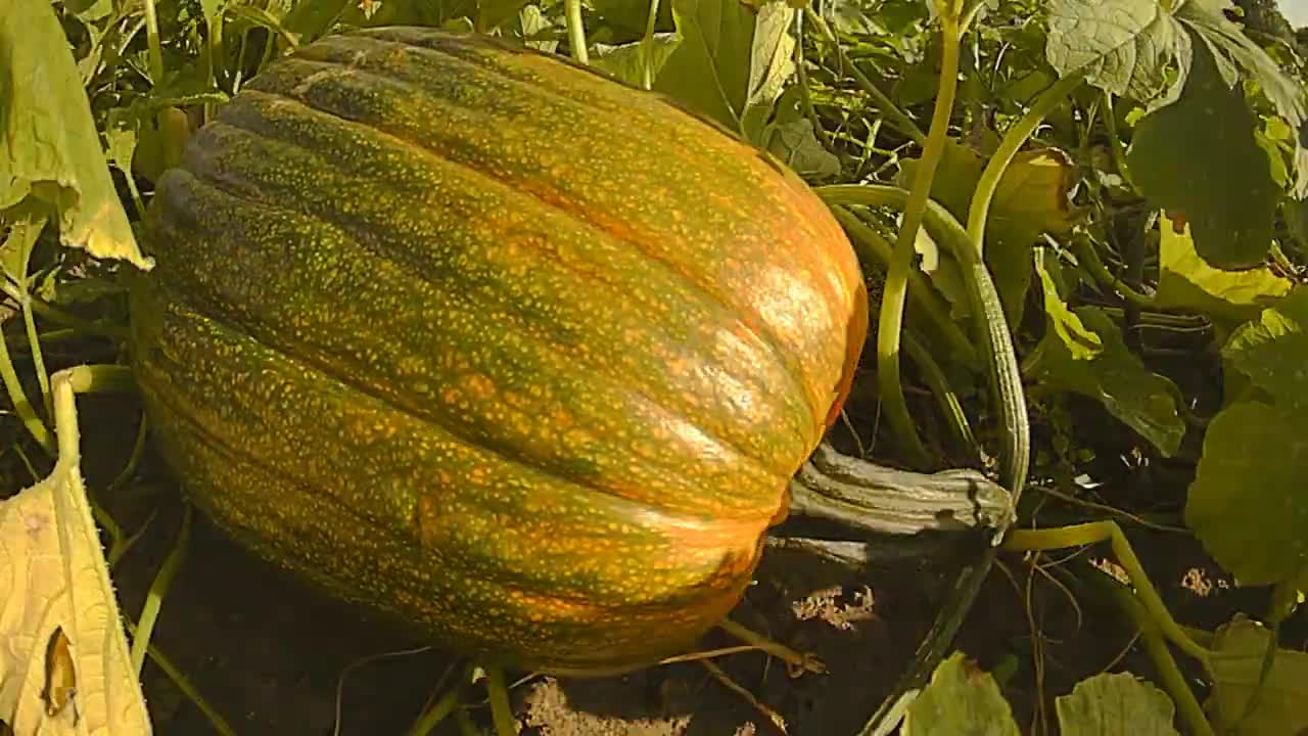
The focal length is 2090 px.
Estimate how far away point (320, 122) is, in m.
1.198
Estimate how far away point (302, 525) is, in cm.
114.0
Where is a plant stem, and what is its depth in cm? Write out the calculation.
Pixel: (907, 247)
Edge pixels: (912, 460), (947, 16)
Apparent size = sqrt((947 - 912)^2 + (460 - 16)^2) = 445 px
True size: about 26.8 cm
Depth = focal length * true size / apparent size = 2090 * 26.8 / 445 = 125.9 cm
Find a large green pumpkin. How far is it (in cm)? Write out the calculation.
Pixel: (494, 342)
Edge pixels: (148, 222), (807, 452)
Apparent size = sqrt((807 - 148)^2 + (452 - 222)^2) = 698 px
True size: about 38.2 cm
Depth = focal length * true size / apparent size = 2090 * 38.2 / 698 = 114.4 cm
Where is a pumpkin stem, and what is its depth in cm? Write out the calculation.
Pixel: (895, 497)
Edge pixels: (790, 486), (1013, 510)
Apparent size = sqrt((1013 - 790)^2 + (510 - 486)^2) = 224 px
True size: about 13.0 cm
Depth = focal length * true size / apparent size = 2090 * 13.0 / 224 = 121.3 cm
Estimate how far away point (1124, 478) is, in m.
1.395
